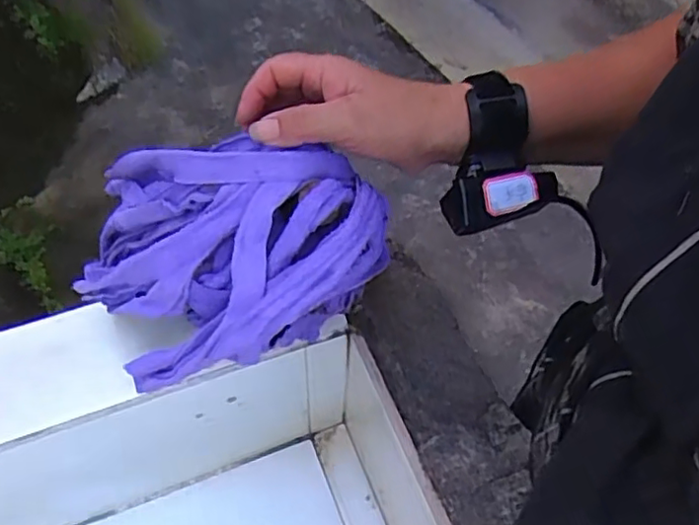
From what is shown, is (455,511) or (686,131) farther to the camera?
(455,511)

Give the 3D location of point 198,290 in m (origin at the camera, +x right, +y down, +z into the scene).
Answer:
(-0.099, 0.019, 0.420)

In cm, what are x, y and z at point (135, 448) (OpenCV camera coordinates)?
(-19.1, 16.6, 56.8)

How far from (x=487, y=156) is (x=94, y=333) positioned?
1.084ft

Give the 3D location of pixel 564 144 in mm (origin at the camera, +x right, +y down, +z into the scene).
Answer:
(136, -75, 403)

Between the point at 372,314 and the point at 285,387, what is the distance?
105 millimetres

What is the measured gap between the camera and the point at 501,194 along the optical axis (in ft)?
1.285

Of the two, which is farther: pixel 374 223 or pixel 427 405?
pixel 427 405

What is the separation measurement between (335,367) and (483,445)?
0.513 feet

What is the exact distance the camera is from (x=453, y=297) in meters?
1.482

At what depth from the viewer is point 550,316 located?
1.452 m

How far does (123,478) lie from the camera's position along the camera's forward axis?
2.020 feet

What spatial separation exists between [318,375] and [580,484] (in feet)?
0.978

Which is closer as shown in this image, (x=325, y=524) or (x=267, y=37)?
(x=325, y=524)

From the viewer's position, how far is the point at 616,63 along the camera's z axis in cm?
39.5

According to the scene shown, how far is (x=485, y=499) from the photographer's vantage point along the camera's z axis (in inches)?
18.39

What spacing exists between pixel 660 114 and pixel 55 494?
58.7 cm

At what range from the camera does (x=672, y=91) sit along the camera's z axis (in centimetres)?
26.2

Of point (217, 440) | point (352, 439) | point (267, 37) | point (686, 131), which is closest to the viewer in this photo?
point (686, 131)

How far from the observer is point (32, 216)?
164.5 centimetres

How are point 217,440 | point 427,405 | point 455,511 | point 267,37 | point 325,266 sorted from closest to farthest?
point 325,266, point 455,511, point 427,405, point 217,440, point 267,37

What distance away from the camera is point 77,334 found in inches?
19.99

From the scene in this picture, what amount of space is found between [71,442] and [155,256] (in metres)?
0.197
